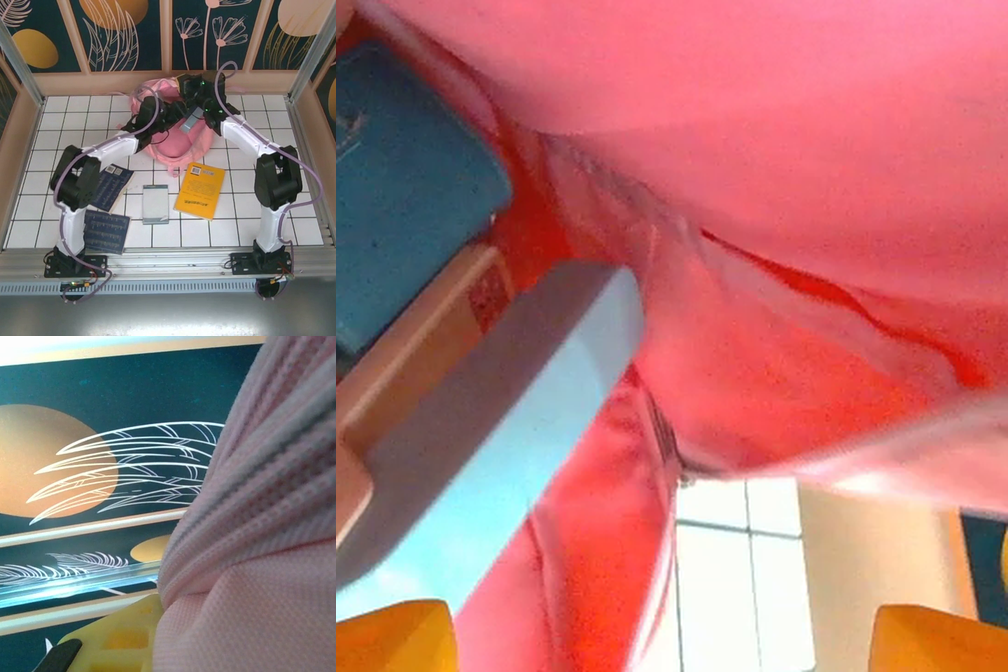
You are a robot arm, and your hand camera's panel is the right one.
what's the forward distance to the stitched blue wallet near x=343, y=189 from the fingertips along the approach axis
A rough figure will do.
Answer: 15 cm
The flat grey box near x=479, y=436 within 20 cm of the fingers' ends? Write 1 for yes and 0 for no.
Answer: 1
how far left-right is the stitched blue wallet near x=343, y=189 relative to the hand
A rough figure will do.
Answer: left: 9 cm
